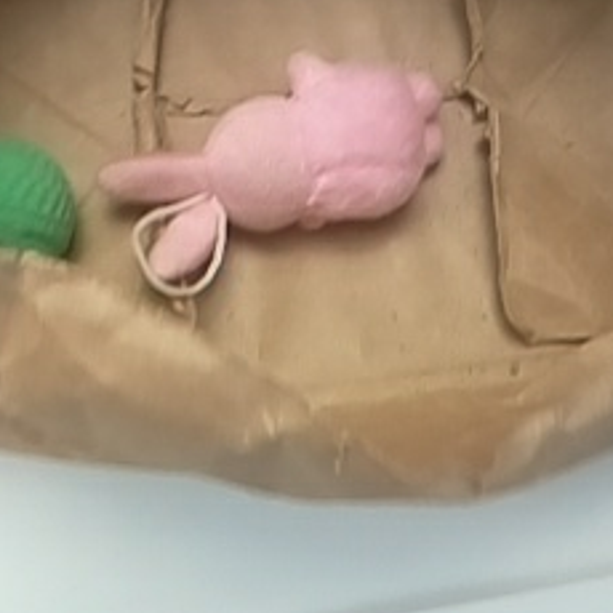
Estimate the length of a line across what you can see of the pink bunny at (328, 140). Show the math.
Real span ≈ 9.9 cm
Endpoints: (136, 237), (436, 86)
Apparent span = √((436 − 136)² + (237 − 86)²) = 336 px
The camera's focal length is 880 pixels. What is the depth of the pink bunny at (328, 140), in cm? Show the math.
Depth = focal length × real span ÷ apparent span = 880 × 9.9 ÷ 336 = 25.9 cm
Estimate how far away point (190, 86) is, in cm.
27.7
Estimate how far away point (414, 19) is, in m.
0.282
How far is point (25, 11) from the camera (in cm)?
27.1
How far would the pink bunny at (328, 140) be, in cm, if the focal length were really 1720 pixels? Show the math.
Depth = focal length × real span ÷ apparent span = 1720 × 9.9 ÷ 336 = 50.7 cm
